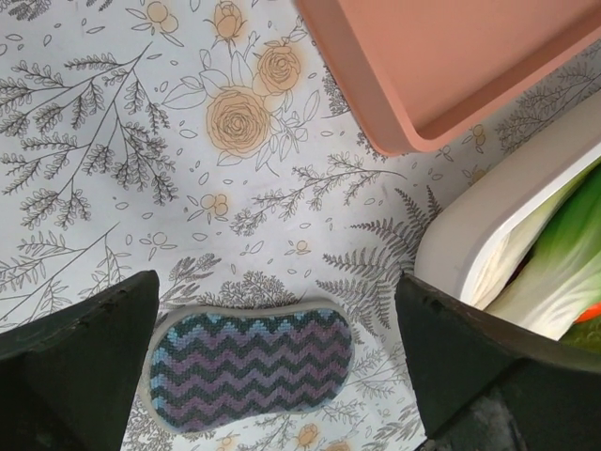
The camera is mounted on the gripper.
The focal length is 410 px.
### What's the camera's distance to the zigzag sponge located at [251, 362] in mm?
265

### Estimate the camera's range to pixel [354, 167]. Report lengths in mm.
281

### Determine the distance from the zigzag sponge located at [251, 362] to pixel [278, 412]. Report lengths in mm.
50

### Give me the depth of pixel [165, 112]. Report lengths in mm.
226

